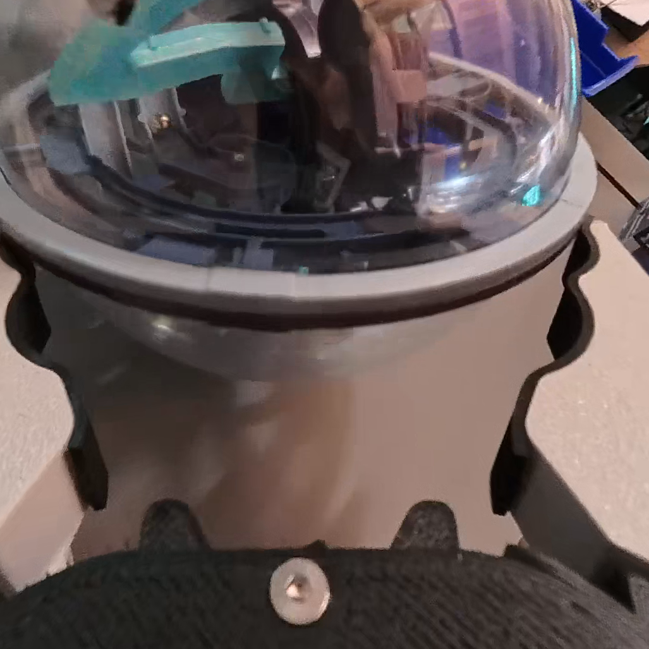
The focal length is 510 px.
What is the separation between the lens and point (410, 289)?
89mm

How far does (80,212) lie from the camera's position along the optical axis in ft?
0.291

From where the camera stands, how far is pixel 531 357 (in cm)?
30.4

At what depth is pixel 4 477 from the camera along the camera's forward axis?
0.066m

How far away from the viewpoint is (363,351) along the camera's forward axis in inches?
4.26

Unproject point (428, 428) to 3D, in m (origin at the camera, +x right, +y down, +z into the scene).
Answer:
(0.045, 0.041, 0.236)

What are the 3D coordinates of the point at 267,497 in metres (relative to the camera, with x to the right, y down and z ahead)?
(-0.019, 0.055, 0.183)

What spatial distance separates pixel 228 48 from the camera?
8.0 centimetres

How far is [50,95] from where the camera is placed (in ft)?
0.287

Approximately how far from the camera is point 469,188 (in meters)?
0.093

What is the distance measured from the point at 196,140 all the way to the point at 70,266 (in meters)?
0.031

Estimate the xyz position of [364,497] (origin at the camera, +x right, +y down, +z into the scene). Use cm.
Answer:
(1.5, 6.1, 20.4)

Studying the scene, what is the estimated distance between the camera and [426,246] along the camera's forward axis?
91mm
